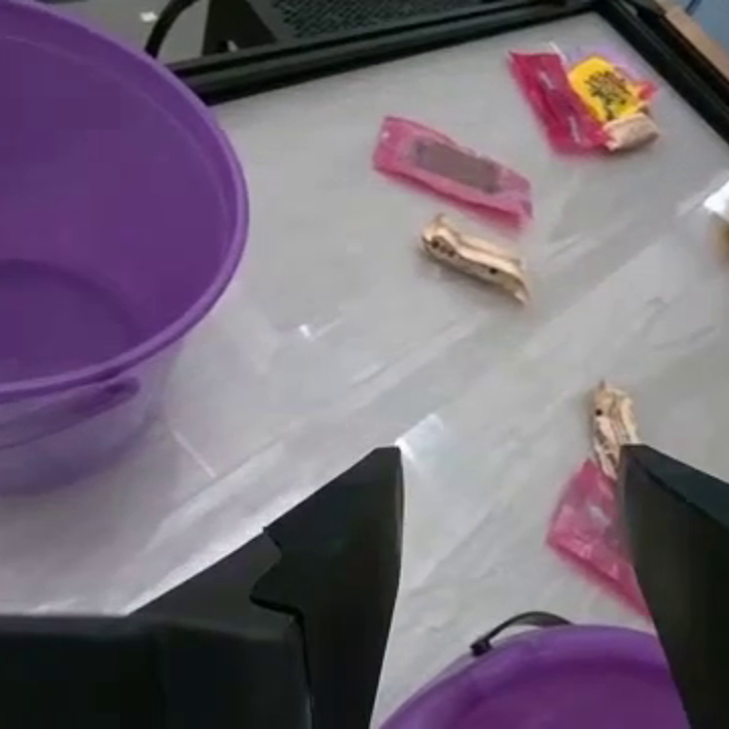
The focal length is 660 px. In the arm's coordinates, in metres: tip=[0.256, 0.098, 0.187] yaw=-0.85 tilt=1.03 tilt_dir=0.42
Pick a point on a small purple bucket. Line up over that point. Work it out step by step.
Small purple bucket: pixel (568, 677)
Spot straight below the gripper: (255, 677)
Offset right in the image ≈ 0.053 m
Offset up in the image ≈ -0.016 m
Image right, in the arm's axes = (cos(yaw), sin(yaw)) = (cos(-0.85), sin(-0.85)) = (0.660, -0.751)
Image up, in the arm's axes = (-sin(yaw), cos(yaw)) = (0.751, 0.660)
Move = offset right * image right + offset up * image up = 0.053 * (0.660, -0.751) + (-0.016) * (0.751, 0.660) = (0.023, -0.050) m
Target = tip + move = (0.256, 0.098) + (0.023, -0.050) = (0.279, 0.048) m
Length of the move = sqrt(0.023^2 + (-0.050)^2) = 0.055 m
Lined up already (within 0.02 m)? 0.055 >= 0.02, so no
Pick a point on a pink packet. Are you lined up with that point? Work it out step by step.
Pink packet: pixel (418, 154)
Spot straight below the gripper: (255, 677)
Offset right in the image ≈ 0.047 m
Offset up in the image ≈ 0.318 m
Image right, in the arm's axes = (cos(yaw), sin(yaw)) = (cos(-0.85), sin(-0.85)) = (0.660, -0.751)
Image up, in the arm's axes = (-sin(yaw), cos(yaw)) = (0.751, 0.660)
Move = offset right * image right + offset up * image up = 0.047 * (0.660, -0.751) + 0.318 * (0.751, 0.660) = (0.270, 0.175) m
Target = tip + move = (0.256, 0.098) + (0.270, 0.175) = (0.526, 0.273) m
Length of the move = sqrt(0.270^2 + 0.175^2) = 0.322 m
Lined up (within 0.02 m)? 0.322 >= 0.02, so no
